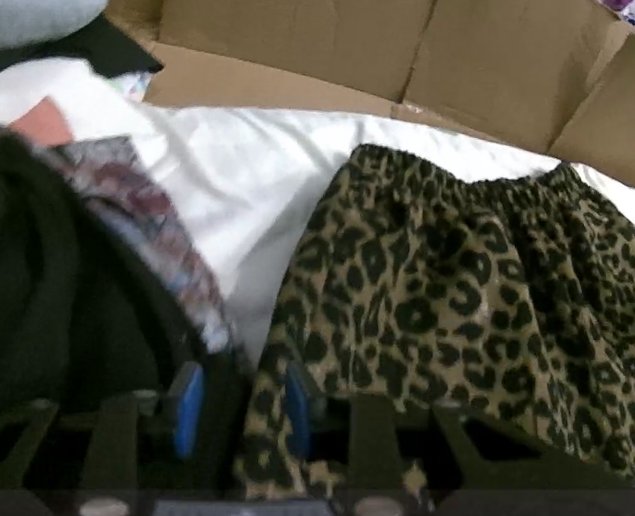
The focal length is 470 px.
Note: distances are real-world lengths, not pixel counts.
(1) Can you estimate how far the spot at (89, 266) is from the spot at (147, 292)?
Solution: Straight line: 3.3 centimetres.
(2) So how far away from us is the spot at (184, 7) in this picture?
Solution: I'd say 41.3 centimetres.
(3) Quick one: the spot at (9, 5) or the spot at (26, 360), which is farther out from the camera?
Solution: The farther one is the spot at (9, 5).
(4) How much distance separates the camera from the spot at (107, 115)?
Solution: It's about 28.3 centimetres away.
(5) What's the front-to-back distance from the spot at (89, 266) to the spot at (403, 379), relative to the camera?
Solution: Just about 7.6 centimetres.
